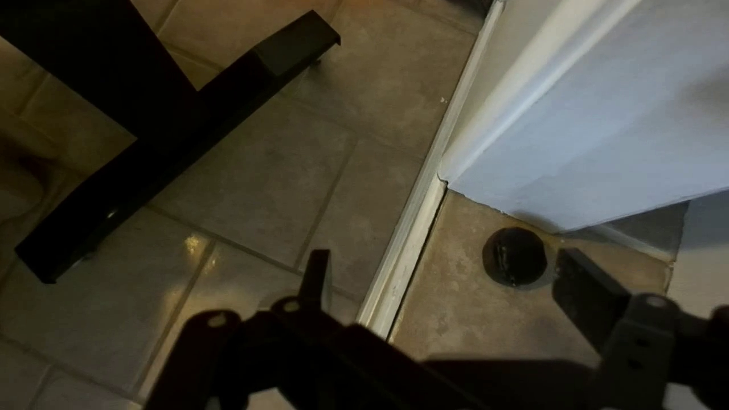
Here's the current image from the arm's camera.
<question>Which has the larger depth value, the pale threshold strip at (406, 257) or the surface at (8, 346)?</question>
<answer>surface at (8, 346)</answer>
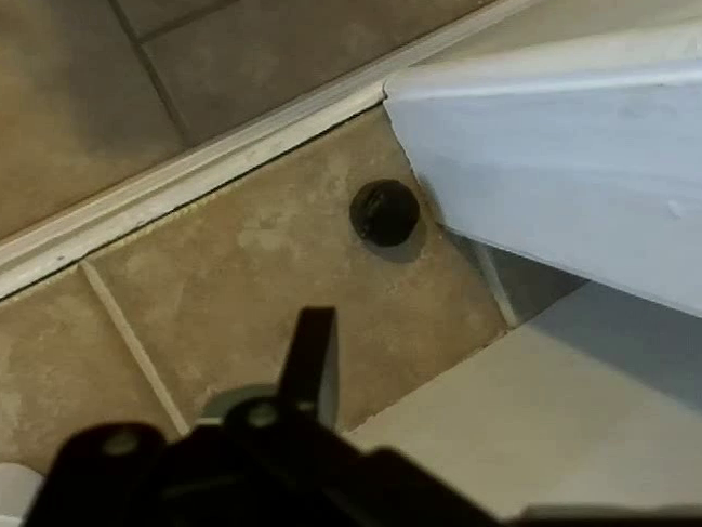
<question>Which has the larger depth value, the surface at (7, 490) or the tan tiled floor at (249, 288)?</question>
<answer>tan tiled floor at (249, 288)</answer>
